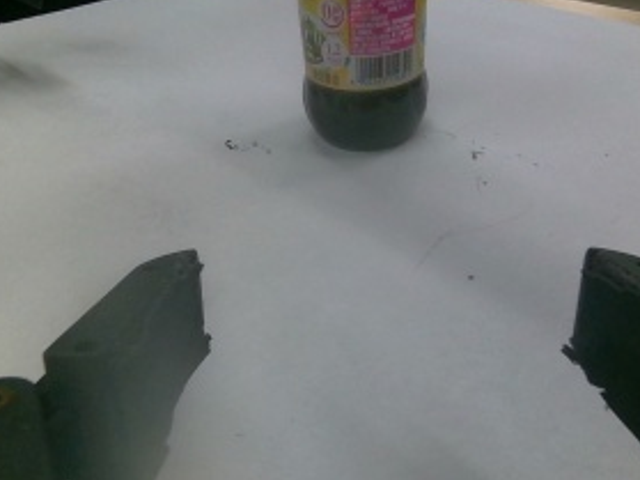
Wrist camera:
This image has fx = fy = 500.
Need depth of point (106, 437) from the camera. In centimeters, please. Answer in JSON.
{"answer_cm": 6.4}
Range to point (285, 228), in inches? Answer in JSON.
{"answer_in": 8.6}
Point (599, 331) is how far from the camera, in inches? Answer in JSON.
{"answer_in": 3.3}
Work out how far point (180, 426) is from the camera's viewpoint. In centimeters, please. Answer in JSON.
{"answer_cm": 15.1}
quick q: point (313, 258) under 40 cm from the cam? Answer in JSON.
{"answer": true}
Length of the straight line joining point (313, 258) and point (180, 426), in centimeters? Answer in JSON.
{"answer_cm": 8.0}
